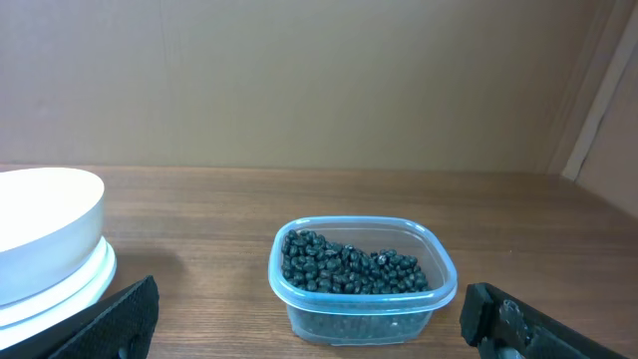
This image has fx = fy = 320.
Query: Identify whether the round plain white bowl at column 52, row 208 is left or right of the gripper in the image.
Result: I'd say left.
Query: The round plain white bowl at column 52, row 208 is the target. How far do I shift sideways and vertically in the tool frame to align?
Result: Move the gripper 29.4 cm left and 10.7 cm down.
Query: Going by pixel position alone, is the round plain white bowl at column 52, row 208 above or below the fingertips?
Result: In the image, the round plain white bowl at column 52, row 208 is above the fingertips.
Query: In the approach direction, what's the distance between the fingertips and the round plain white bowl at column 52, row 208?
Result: Something like 23.5 cm.
